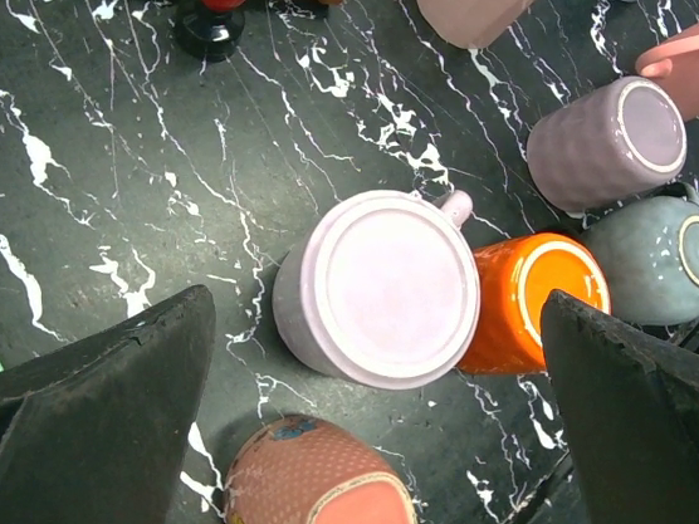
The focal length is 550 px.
[request] Which half of the photo could be discarded by mistake without losing the orange mug at x=533, y=265, left or right?
[reply] left
[request] If this photo were printed on thin paper and viewed through the back against a light, would the base-up lilac mug at x=377, y=279 appear to the left or right of the orange mug at x=533, y=265?
[reply] right
